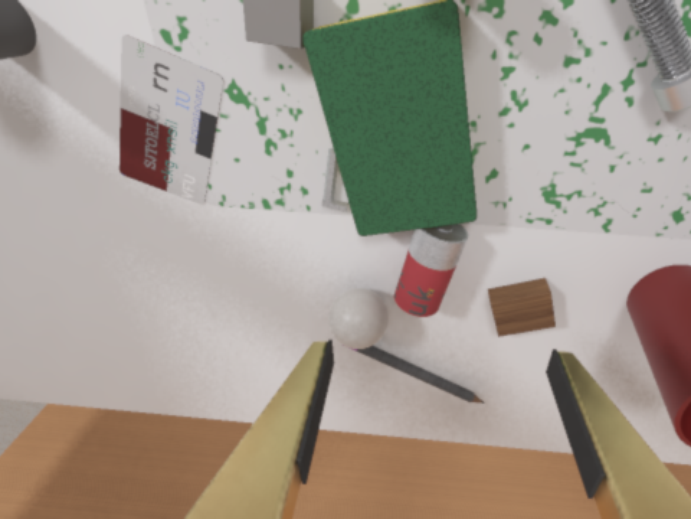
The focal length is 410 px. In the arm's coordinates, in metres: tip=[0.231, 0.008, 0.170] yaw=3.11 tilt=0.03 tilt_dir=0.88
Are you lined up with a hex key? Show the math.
Hex key: at (331, 185)
Spot straight below the gripper: (434, 180)
Offset right in the image: about -0.063 m
Offset up in the image: about -0.015 m
Image right, in the arm's axes = (cos(yaw), sin(yaw)) = (cos(3.11), sin(3.11)) = (-1.000, 0.032)
Image up, in the arm's axes = (-sin(yaw), cos(yaw)) = (-0.032, -1.000)
Move = offset right * image right + offset up * image up = -0.063 * (-1.000, 0.032) + (-0.015) * (-0.032, -1.000) = (0.063, 0.013) m
Goal = tip + move = (0.231, 0.008) + (0.063, 0.013) = (0.294, 0.021) m
Length of the move = sqrt(0.063^2 + 0.013^2) = 0.064 m
Lined up (within 0.02 m)? 0.064 >= 0.02, so no
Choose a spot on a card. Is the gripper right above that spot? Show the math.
Card: at (167, 120)
Spot straight below the gripper: (434, 180)
Offset right in the image: about -0.158 m
Offset up in the image: about 0.019 m
Image right, in the arm's axes = (cos(yaw), sin(yaw)) = (cos(3.11), sin(3.11)) = (-1.000, 0.032)
Image up, in the arm's axes = (-sin(yaw), cos(yaw)) = (-0.032, -1.000)
Move = offset right * image right + offset up * image up = -0.158 * (-1.000, 0.032) + 0.019 * (-0.032, -1.000) = (0.157, -0.024) m
Goal = tip + move = (0.231, 0.008) + (0.157, -0.024) = (0.388, -0.016) m
Length of the move = sqrt(0.157^2 + (-0.024)^2) = 0.159 m
Lined up (within 0.02 m)? 0.159 >= 0.02, so no
